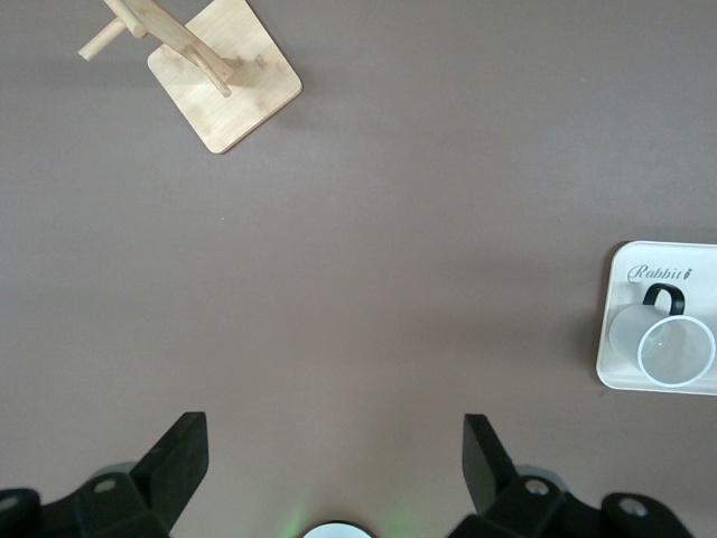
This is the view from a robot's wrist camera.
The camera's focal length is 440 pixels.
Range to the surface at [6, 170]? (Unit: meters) 0.641 meters.
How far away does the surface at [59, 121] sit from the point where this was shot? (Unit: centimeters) 62.6 centimeters.
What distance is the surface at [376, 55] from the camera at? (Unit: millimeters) 588 millimeters.
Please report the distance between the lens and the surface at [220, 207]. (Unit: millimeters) 635 millimeters.
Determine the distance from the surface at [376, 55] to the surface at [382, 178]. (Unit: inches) 6.5 inches.
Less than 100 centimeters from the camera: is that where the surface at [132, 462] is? Yep.
